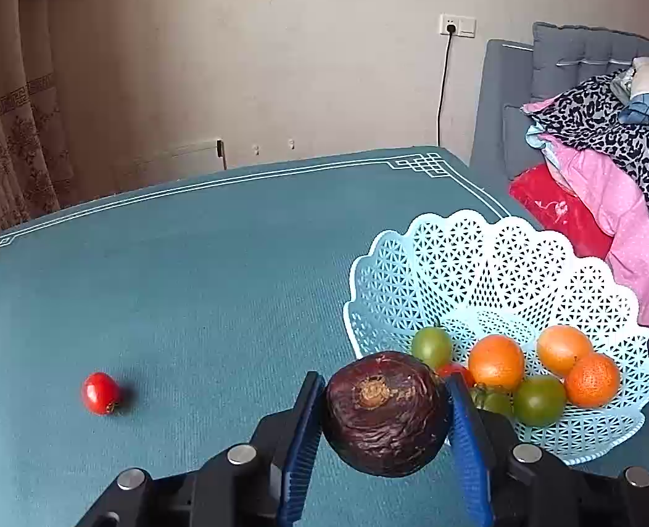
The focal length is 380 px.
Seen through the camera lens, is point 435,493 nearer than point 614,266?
Yes

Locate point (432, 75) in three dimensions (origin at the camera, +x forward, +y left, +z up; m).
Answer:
(1.419, -0.425, 0.804)

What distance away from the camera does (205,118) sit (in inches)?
50.93

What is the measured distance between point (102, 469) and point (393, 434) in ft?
0.692

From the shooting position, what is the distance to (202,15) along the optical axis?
41.87 inches

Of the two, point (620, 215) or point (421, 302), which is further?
point (620, 215)

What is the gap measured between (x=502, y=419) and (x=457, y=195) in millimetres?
391

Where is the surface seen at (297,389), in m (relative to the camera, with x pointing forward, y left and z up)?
(0.244, 0.020, -0.084)

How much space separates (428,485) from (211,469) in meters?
0.163

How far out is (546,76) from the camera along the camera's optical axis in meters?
1.294

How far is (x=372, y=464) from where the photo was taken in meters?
0.096

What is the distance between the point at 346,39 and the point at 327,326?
1323mm

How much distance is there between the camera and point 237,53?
3.895 ft

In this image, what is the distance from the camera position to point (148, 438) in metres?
0.212

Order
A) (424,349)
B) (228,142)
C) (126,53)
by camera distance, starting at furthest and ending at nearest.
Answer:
(228,142) > (126,53) > (424,349)

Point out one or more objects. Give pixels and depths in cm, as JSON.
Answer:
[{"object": "small red tomato", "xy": [100, 394], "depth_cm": 21.4}, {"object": "dark purple wrinkled fruit", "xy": [386, 414], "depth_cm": 9.9}, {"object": "teal table", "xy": [169, 285], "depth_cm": 32.6}, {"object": "light blue lattice basket", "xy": [484, 267], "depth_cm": 29.8}]

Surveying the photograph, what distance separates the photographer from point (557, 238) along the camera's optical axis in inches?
10.78

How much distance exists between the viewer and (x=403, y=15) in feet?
4.071
